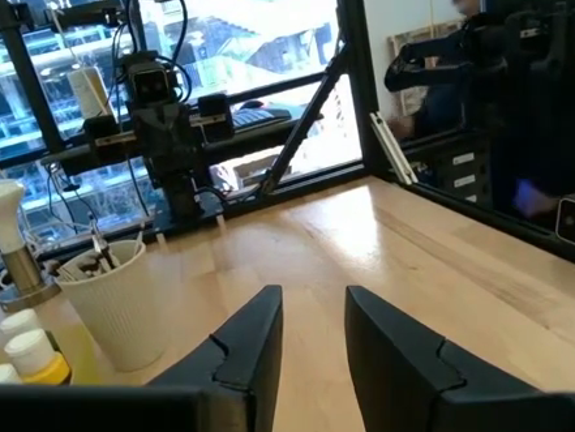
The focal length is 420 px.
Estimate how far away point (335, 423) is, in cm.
29.5
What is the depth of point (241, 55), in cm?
352.8
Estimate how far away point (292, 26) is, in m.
3.562
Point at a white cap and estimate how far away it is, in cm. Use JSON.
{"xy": [29, 350], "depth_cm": 29.2}
